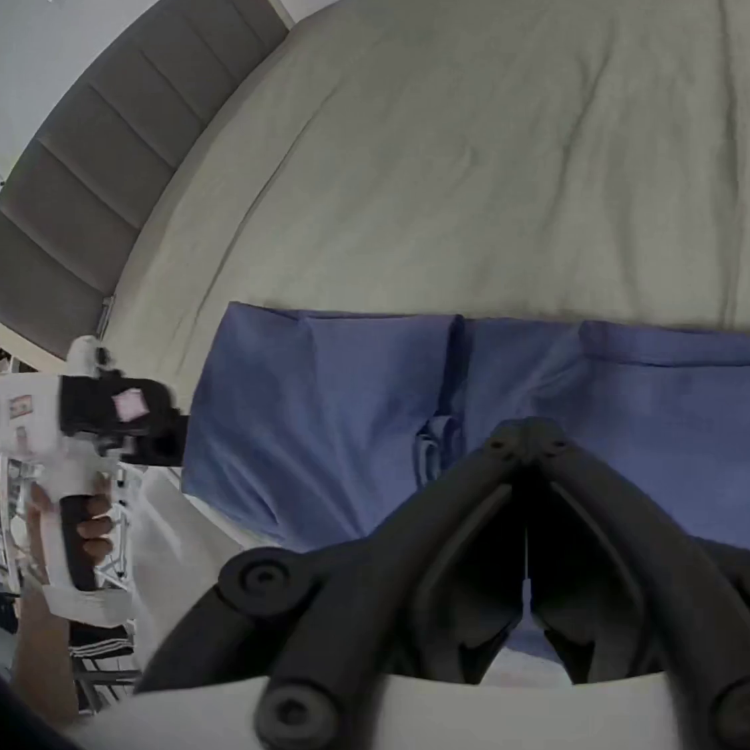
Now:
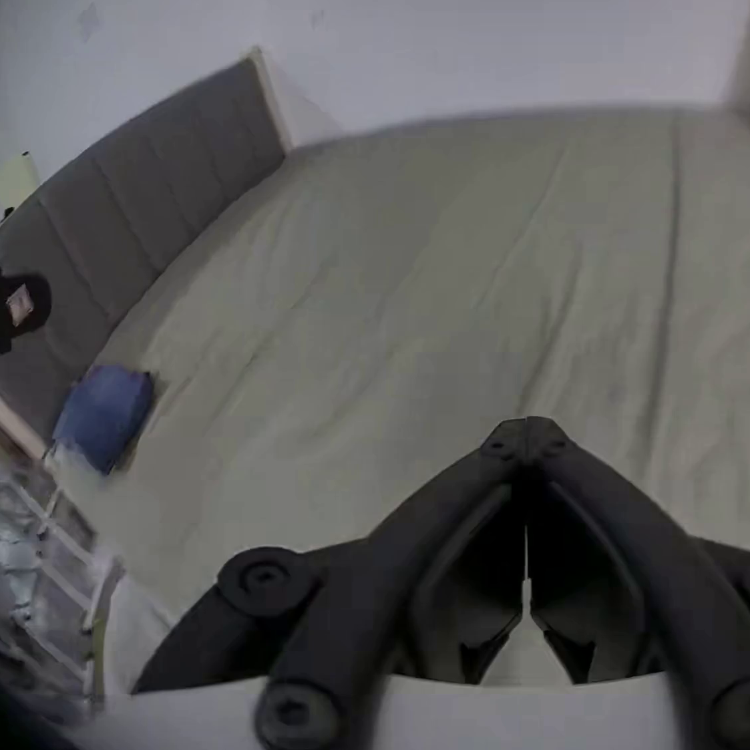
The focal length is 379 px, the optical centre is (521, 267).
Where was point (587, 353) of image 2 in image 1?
[639, 98]
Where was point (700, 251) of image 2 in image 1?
out of view
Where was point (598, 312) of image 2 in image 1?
[645, 62]
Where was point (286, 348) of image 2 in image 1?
[294, 171]
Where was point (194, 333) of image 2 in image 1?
[206, 200]
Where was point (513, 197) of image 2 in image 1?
out of view
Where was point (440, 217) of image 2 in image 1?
[454, 19]
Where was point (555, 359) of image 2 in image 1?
[601, 106]
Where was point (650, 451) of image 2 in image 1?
[737, 192]
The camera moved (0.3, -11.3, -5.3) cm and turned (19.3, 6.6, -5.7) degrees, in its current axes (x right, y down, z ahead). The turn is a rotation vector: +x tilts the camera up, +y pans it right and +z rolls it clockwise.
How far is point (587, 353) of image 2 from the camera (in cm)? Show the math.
Same point in image 1: (639, 98)
Lens distortion: too large to triangulate
Depth ≈ 36.9 cm
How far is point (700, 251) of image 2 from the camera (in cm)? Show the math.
Same point in image 1: out of view, so can't triangulate
Depth ≈ 46.4 cm
